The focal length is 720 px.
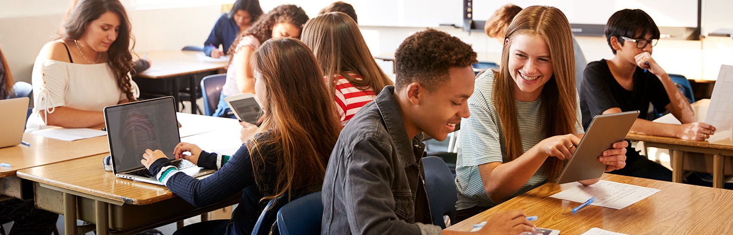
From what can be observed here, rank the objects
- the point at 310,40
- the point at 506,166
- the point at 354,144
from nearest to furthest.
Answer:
the point at 354,144
the point at 506,166
the point at 310,40

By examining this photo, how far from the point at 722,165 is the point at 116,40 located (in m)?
2.67

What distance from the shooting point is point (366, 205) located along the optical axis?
1.36m

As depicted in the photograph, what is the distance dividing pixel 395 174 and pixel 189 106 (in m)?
6.39

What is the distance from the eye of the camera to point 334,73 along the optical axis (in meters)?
2.91

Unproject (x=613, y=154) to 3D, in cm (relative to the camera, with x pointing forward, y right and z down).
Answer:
(190, 65, 10)

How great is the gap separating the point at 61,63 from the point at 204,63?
2891 millimetres

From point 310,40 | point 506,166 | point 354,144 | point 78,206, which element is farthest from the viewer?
point 310,40

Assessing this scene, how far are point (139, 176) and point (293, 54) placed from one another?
0.68 metres

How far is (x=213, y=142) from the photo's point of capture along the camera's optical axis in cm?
294

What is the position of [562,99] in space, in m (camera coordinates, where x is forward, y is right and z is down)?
(2.15, 0.58, -0.05)

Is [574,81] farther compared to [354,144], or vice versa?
[574,81]

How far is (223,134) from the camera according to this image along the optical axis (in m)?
3.12

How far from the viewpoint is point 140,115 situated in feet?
7.92

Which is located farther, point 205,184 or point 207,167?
point 207,167

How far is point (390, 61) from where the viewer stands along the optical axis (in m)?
6.81

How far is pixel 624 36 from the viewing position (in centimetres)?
327

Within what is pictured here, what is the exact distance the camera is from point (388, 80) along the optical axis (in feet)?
10.2

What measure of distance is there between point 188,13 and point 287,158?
606cm

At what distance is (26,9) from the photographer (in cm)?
610

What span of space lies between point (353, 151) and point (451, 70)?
0.27 metres

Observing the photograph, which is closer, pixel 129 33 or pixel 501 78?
pixel 501 78

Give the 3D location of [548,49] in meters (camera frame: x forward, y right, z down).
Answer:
(2.10, 0.53, -0.20)
